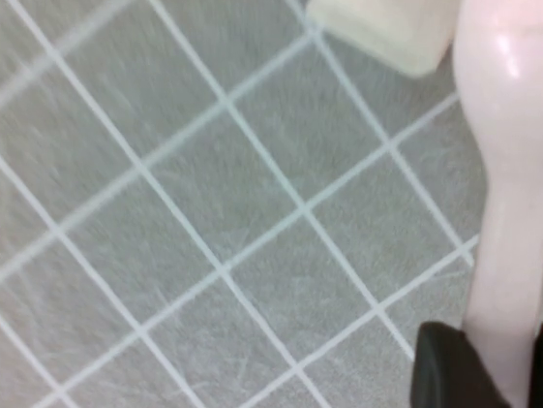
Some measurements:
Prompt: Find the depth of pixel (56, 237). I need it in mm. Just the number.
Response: 221

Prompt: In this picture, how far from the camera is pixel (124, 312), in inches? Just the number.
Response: 8.9

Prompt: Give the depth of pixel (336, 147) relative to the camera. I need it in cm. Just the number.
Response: 22.2

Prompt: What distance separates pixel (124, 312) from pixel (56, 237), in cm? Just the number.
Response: 3.8

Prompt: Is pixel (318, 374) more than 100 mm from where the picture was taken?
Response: Yes.

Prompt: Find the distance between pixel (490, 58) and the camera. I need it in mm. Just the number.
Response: 105

